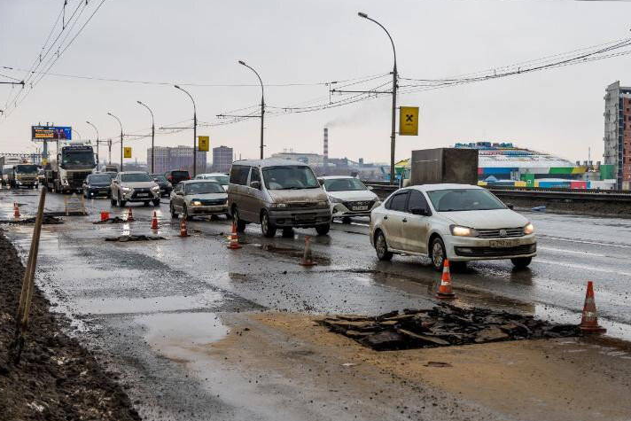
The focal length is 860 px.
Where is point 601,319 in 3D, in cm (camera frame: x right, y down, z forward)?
(324, 124, 972)

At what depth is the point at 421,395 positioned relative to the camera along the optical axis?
6403 millimetres

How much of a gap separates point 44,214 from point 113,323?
2342 cm

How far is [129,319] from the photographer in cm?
1009

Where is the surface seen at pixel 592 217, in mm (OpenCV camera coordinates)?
(10451, 268, 32307)

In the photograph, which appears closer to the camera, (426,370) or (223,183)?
(426,370)

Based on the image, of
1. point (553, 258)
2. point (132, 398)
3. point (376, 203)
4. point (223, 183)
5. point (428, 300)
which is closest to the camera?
point (132, 398)

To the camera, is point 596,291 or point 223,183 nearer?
point 596,291

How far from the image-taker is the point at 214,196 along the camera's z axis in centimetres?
3085

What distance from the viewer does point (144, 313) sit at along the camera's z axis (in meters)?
10.5

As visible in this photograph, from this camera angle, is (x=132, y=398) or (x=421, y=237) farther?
(x=421, y=237)

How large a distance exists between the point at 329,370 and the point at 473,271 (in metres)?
7.70

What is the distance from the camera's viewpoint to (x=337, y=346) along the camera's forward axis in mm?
8321

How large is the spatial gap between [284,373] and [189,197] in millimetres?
23798

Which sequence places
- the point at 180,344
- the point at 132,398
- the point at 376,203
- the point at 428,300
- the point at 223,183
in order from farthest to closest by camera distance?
the point at 223,183
the point at 376,203
the point at 428,300
the point at 180,344
the point at 132,398

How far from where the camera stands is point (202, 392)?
6646 mm

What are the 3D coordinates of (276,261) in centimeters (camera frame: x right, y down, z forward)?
(-76, 99, 1647)

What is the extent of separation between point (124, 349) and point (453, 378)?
326 cm

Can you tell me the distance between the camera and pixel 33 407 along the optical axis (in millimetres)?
5857

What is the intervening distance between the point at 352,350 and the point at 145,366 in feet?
6.31

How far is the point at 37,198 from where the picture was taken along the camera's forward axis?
56.4 m

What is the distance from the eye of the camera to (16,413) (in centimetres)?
553

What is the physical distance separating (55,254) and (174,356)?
11045 millimetres
